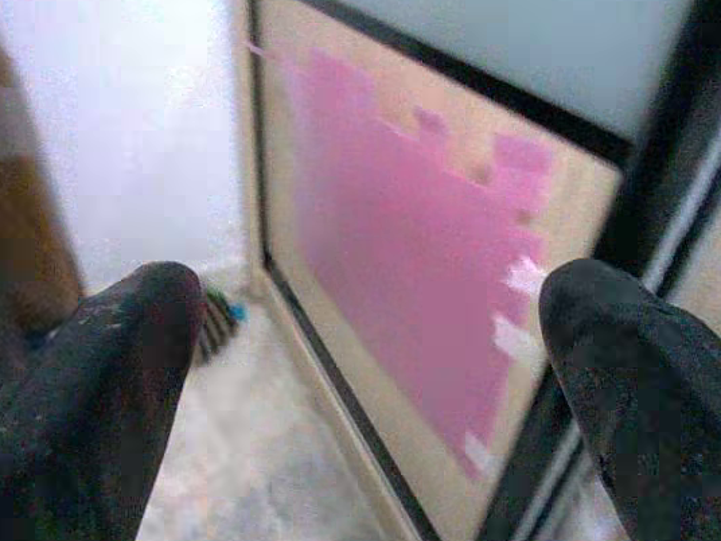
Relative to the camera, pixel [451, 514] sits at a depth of 0.685 metres.
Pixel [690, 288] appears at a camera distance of 0.371 metres.
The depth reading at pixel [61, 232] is 0.984 metres.
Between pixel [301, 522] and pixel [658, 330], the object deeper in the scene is pixel [301, 522].
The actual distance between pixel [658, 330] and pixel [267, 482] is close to 0.936 metres.
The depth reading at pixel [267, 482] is 0.918 metres.
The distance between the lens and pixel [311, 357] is 1.003 metres.
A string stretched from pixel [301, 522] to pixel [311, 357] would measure 0.275 metres.
